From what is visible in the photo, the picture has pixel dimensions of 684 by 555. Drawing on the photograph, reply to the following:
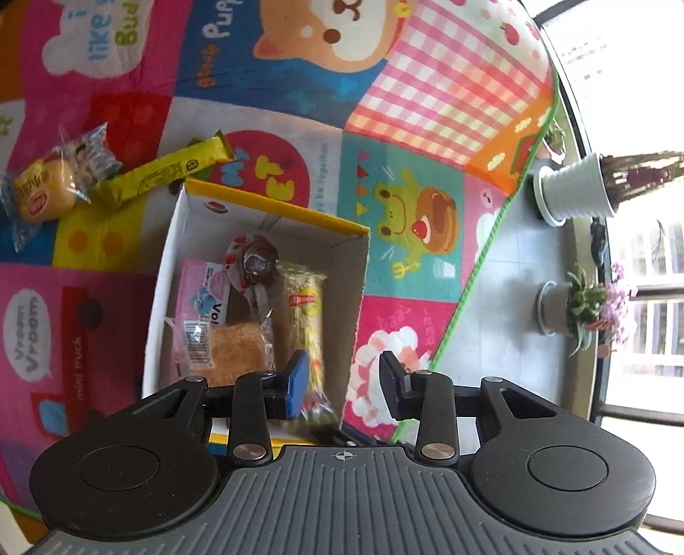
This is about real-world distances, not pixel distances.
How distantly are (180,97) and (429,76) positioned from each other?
268 mm

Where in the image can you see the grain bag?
(305, 311)

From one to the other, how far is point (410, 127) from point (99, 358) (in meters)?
0.426

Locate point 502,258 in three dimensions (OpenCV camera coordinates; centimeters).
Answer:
(70.2, -10.4, 129.6)

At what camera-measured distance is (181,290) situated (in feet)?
0.804

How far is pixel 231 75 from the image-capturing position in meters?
0.254

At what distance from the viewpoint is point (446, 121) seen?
1.136ft

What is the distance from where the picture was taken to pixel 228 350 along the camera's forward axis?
231mm

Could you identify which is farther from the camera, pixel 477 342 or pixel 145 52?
pixel 477 342

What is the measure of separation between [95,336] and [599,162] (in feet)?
5.609

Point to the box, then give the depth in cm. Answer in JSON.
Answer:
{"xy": [256, 213], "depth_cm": 25.5}

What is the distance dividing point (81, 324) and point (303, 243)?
23.6cm

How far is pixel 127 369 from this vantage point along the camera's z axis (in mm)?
238

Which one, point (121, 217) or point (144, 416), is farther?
point (121, 217)

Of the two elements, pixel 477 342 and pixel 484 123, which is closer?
pixel 484 123

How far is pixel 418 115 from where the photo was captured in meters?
0.336

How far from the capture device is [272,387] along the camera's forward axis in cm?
9.8

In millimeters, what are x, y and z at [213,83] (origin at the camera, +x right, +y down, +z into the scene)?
(-133, -201, 258)

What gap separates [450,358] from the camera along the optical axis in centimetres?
114.9
